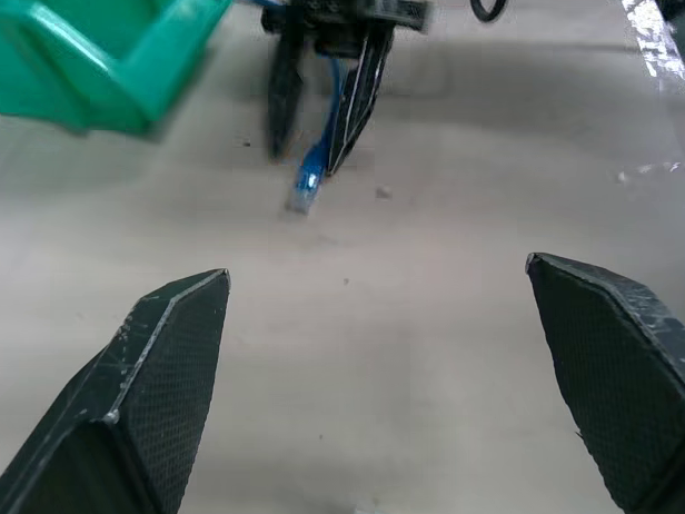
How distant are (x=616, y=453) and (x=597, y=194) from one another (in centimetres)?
17.3

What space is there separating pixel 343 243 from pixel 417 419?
0.085 m

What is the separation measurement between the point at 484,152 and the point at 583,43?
12.8cm

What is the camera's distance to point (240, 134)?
0.247m

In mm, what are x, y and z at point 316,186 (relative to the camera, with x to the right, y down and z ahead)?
(-13, -35, 219)

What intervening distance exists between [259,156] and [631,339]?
20.3 cm

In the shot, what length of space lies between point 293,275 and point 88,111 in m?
0.155

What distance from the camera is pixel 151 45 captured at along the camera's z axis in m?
0.239

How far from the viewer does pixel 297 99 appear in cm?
23.9

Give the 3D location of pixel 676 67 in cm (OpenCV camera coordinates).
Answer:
(20.3, -11.5, 26.4)

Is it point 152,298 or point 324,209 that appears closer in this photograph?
point 152,298

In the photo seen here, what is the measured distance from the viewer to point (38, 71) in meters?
0.218

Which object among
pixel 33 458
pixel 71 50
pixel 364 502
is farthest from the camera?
pixel 71 50

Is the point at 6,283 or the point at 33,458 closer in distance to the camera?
the point at 33,458

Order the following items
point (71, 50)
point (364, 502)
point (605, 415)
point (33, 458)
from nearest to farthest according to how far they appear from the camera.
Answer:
point (33, 458)
point (605, 415)
point (364, 502)
point (71, 50)

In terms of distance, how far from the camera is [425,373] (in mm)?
164

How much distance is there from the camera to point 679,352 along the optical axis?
2.42 inches

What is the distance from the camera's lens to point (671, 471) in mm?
60

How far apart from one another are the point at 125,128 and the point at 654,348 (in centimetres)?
26.4

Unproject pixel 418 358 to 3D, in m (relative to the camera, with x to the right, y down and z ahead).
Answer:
(0.029, 0.039, 0.168)

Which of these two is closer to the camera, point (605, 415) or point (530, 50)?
point (605, 415)

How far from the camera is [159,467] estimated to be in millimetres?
65

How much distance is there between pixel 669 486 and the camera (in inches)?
2.41
